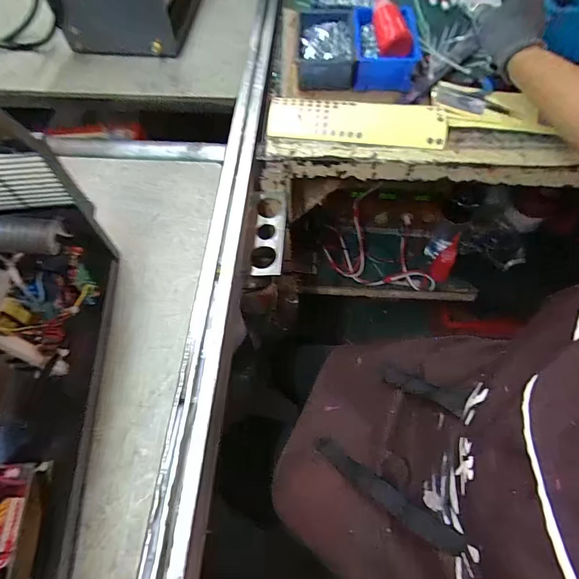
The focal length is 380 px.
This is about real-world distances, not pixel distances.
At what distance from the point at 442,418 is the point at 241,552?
0.71m

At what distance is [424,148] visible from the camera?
552 mm

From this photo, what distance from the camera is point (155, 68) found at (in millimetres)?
663

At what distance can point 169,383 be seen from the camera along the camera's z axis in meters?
0.42

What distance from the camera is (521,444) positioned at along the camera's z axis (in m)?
0.22

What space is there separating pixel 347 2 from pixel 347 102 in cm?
23.5

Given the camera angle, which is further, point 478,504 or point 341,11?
point 341,11

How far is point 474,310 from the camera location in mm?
1036

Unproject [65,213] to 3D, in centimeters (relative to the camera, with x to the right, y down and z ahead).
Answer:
(-25.5, -8.7, 42.7)

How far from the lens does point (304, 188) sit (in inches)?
24.78

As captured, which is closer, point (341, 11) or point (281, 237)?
point (281, 237)

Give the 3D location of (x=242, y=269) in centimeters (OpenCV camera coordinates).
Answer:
(-6.8, -2.8, 53.7)

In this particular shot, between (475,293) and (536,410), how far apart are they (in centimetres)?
73.2

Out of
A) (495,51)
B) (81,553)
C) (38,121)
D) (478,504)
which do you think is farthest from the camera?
(38,121)

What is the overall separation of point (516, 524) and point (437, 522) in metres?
0.17

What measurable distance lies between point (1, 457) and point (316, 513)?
1.202 feet

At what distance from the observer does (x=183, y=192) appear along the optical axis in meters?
0.54

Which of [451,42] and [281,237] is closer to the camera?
[281,237]

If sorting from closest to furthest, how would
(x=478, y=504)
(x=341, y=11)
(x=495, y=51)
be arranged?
(x=478, y=504)
(x=495, y=51)
(x=341, y=11)

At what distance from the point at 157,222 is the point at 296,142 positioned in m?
0.23

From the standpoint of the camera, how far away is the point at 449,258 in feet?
2.85

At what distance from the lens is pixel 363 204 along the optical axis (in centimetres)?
88.4

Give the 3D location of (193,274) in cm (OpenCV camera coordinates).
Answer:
(-12.2, -1.9, 47.8)
